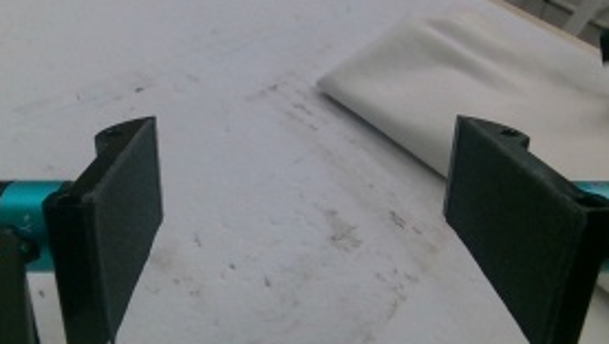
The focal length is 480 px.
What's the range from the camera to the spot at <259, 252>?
From where the picture was taken, the spot at <259, 252> is about 18.4cm away.
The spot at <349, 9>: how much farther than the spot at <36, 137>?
Subtracting the depth of the spot at <36, 137> from that of the spot at <349, 9> gives 20.4cm.
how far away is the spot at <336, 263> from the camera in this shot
The camera sees the spot at <336, 263> at a depth of 19.2cm.
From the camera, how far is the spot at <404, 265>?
The scene depth at the spot at <404, 265> is 20.3cm.
